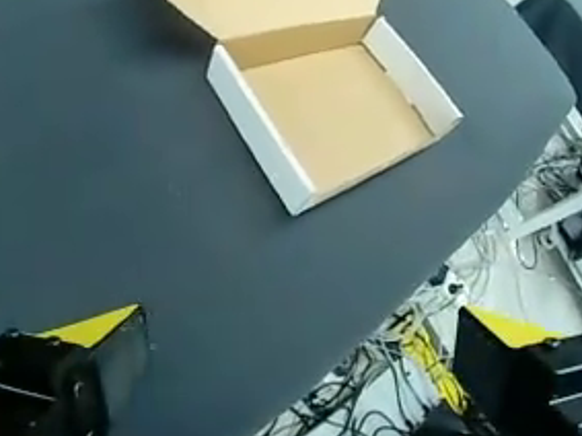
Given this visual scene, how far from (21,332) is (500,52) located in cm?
68.9

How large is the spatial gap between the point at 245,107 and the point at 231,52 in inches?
2.36

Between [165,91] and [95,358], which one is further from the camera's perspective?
[165,91]

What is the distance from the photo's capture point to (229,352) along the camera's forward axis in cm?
27.8

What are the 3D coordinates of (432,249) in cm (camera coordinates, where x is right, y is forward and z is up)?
(12.8, 37.8, -3.1)

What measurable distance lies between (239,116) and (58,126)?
141mm

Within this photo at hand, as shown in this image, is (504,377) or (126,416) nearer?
(504,377)

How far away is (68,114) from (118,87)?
4.6 cm

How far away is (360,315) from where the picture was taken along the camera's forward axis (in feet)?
1.069

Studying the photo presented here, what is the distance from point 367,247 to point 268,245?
3.37 inches

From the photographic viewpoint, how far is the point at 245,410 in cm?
26.7

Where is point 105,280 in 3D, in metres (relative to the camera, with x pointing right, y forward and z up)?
(-0.119, 0.262, -0.043)

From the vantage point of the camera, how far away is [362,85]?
419 millimetres

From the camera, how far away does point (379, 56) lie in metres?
0.435

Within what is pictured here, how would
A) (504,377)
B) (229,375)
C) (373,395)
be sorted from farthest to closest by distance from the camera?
(373,395)
(229,375)
(504,377)

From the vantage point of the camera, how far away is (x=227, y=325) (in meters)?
0.284

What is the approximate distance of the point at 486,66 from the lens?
0.543 m

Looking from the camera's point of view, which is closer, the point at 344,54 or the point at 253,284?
the point at 253,284

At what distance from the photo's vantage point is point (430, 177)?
0.409 meters

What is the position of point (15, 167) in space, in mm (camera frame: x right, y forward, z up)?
(-194, 259, 30)

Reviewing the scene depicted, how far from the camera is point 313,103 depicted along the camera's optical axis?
0.384 m

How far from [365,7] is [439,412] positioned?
1.045m

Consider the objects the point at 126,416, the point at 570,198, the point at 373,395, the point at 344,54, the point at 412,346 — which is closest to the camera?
the point at 126,416
